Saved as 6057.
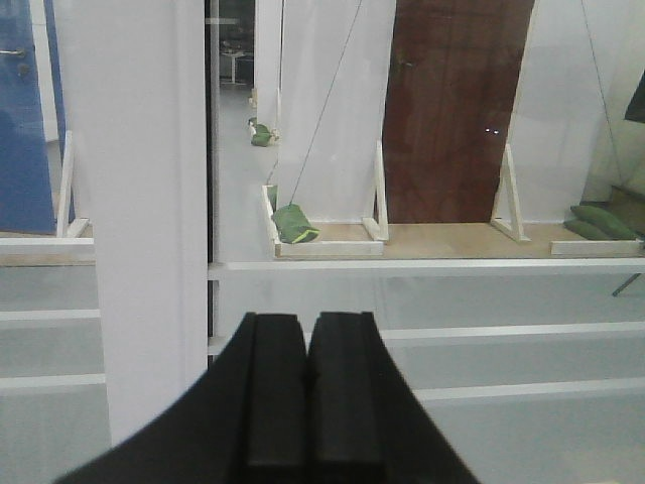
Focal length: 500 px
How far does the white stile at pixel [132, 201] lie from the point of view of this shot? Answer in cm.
about 36.8 cm
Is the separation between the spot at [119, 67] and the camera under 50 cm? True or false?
true
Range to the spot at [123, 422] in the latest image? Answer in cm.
about 42.4 cm
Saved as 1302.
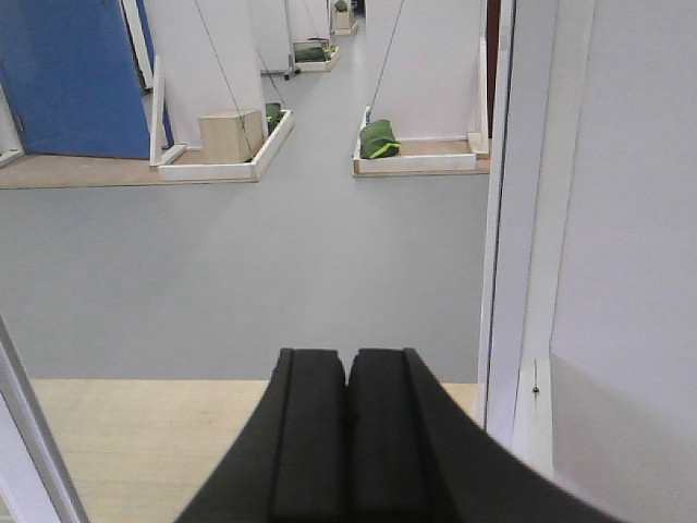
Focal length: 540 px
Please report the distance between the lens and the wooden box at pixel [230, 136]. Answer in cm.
about 286.9 cm
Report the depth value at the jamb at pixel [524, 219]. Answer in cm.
about 52.5 cm
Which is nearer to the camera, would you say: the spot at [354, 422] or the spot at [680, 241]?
the spot at [354, 422]
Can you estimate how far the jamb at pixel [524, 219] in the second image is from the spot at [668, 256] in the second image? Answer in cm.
about 14.7 cm
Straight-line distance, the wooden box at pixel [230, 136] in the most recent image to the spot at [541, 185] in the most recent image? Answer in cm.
about 253.5 cm
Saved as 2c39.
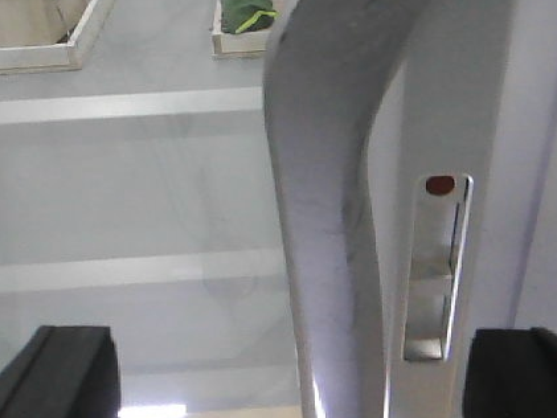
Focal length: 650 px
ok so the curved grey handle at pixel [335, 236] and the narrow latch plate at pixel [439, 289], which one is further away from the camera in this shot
the narrow latch plate
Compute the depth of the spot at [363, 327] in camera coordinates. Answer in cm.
about 17.3 cm
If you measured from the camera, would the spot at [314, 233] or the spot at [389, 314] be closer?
the spot at [314, 233]
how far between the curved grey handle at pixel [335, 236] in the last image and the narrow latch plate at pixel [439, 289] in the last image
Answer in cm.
about 9.5 cm
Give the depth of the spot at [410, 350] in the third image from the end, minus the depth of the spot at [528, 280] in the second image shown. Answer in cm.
-11.3 cm
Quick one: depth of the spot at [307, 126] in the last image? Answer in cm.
about 13.7 cm
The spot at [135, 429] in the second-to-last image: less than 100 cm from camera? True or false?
false
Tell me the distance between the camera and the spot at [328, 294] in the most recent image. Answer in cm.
about 16.5 cm
